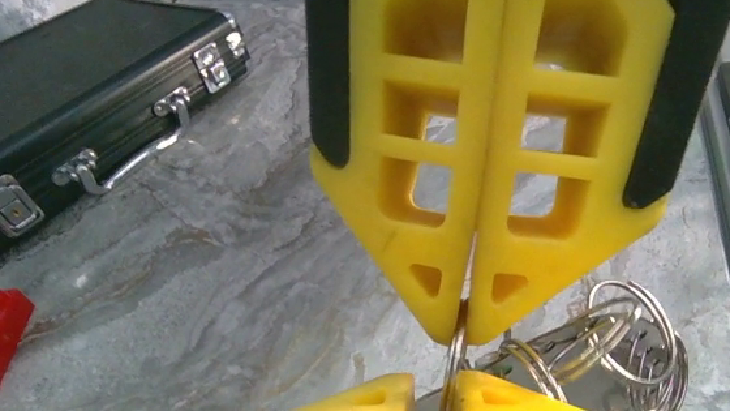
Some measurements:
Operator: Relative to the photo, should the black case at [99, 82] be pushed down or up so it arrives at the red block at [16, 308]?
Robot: Down.
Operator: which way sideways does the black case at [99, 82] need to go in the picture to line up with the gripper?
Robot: Right.
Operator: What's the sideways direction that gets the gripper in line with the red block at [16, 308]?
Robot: Left.
